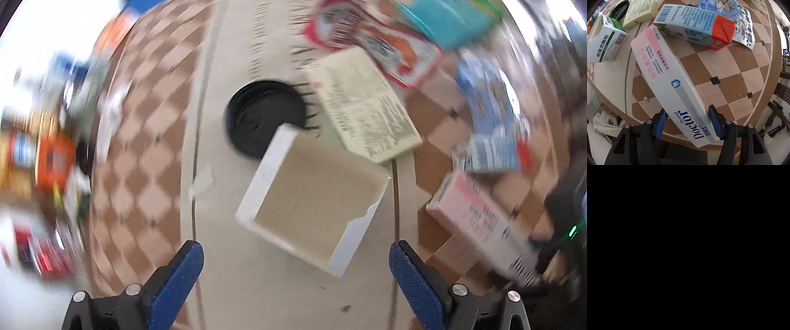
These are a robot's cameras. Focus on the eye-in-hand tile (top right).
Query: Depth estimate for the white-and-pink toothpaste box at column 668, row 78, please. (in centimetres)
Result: ~8.5 cm
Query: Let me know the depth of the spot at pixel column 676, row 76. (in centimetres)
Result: ~8.4 cm
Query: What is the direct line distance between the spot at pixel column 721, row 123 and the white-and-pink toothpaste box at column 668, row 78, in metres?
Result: ~0.071 m
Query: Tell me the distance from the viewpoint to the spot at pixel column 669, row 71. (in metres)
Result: ~0.083 m
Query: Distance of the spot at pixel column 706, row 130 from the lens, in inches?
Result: ~3.9 in
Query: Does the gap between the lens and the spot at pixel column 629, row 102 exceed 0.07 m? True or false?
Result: True
